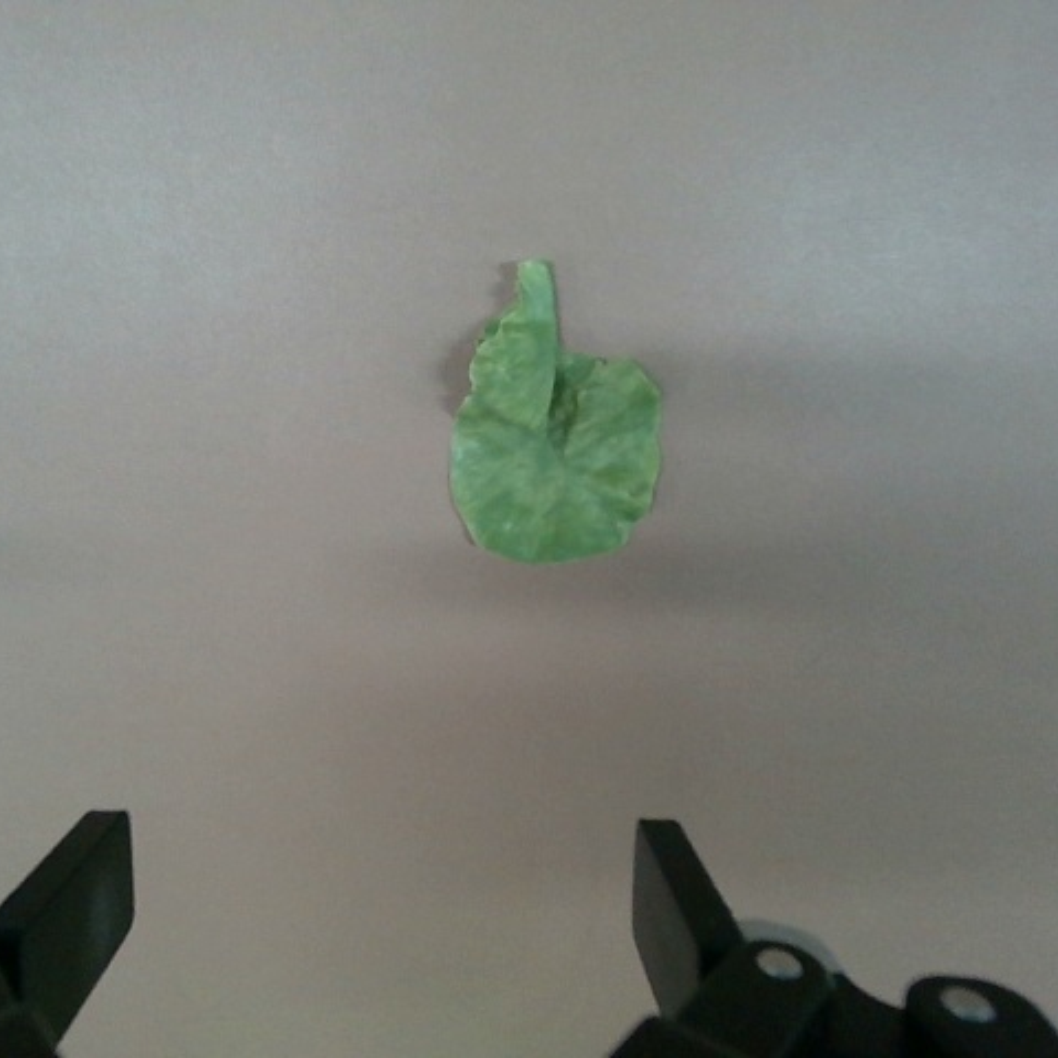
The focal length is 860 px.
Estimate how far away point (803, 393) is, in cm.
42.6
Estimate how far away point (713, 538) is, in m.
0.446
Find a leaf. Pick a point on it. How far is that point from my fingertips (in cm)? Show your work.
Where the fingertips would meet: pixel (385, 861), depth ≈ 16.4 cm
Leaf: pixel (556, 457), depth ≈ 42.2 cm
Forward = object depth - fingertip depth = 42.2 - 16.4 = 25.8 cm
Right of the fingertips ≈ 6.8 cm
Down from the fingertips ≈ -10.2 cm
Total distance = √(forward² + right² + down²) = √(25.8² + 6.8² + (-10.2)²) = 28.6 cm
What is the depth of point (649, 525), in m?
0.442
